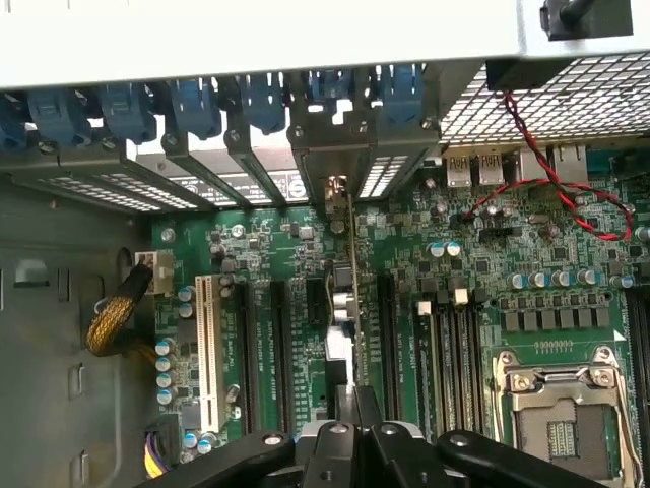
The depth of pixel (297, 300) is 234 mm.
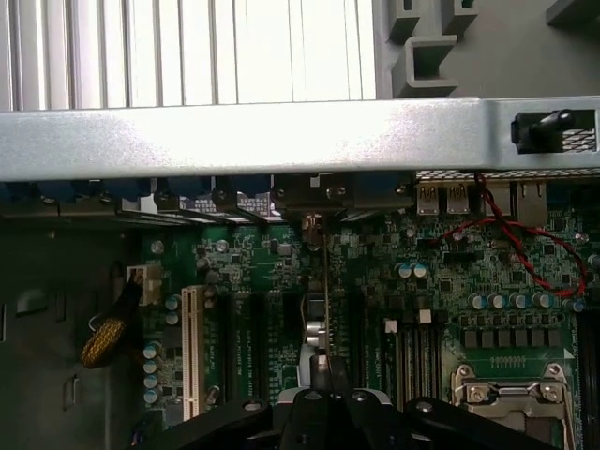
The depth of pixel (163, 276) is 237 mm.
